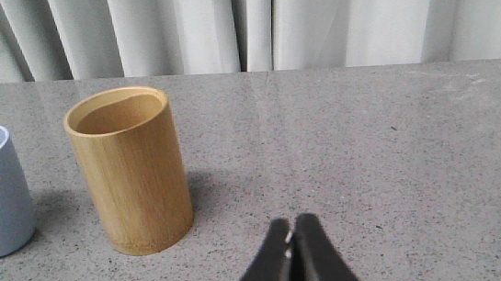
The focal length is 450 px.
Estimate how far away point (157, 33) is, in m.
0.729
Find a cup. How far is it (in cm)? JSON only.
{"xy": [17, 213], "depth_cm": 40.4}
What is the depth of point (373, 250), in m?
0.394
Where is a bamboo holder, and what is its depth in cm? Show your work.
Position in the image: (142, 224)
Edges: (111, 90), (149, 253)
Size in pixels = sqrt((149 - 111)^2 + (253 - 90)^2) = 167 px
Actual size ≈ 14.6 cm
Distance = focal length * actual size / size in pixels = 450 * 14.6 / 167 = 39.3 cm
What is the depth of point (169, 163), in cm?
37.8
